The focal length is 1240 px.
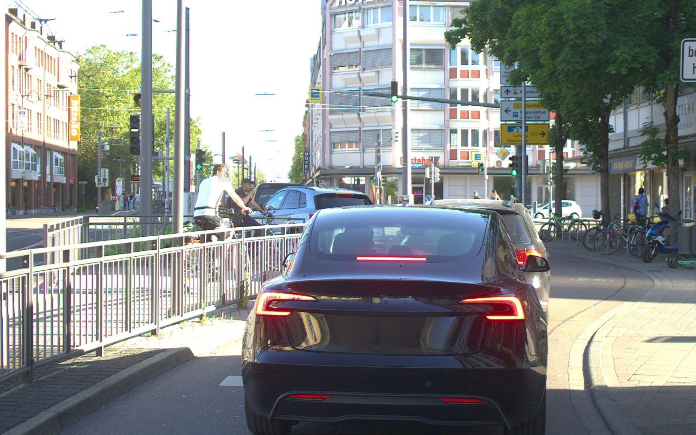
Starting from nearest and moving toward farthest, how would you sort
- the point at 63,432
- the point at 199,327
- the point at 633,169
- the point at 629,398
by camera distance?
the point at 63,432 < the point at 629,398 < the point at 199,327 < the point at 633,169

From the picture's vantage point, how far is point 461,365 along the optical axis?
22.2 ft

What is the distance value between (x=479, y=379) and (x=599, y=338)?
6858mm

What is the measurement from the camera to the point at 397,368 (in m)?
6.84

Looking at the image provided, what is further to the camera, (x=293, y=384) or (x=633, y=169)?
(x=633, y=169)

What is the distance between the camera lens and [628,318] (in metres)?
15.2

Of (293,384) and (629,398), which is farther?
(629,398)

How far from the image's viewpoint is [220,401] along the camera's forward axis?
9.08 metres

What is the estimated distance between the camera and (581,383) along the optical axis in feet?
33.7

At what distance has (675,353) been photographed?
12.0m

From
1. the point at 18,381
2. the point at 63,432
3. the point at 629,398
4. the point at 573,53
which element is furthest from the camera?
the point at 573,53

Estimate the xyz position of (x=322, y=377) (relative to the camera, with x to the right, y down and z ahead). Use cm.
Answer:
(-13, 92, 698)

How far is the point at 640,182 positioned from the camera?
5047cm

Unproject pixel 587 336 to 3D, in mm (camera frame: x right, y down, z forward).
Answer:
(2607, 1323, 13396)

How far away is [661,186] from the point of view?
47221mm

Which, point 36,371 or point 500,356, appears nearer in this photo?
point 500,356

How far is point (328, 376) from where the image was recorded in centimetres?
688

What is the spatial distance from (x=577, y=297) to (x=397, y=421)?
11.8m

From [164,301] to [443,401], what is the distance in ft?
17.7

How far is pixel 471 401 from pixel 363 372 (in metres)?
0.61

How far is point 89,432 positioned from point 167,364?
7.64 feet

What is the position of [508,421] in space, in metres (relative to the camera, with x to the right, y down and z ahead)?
(0.90, 1.14, 6.86)

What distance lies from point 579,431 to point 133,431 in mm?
2913
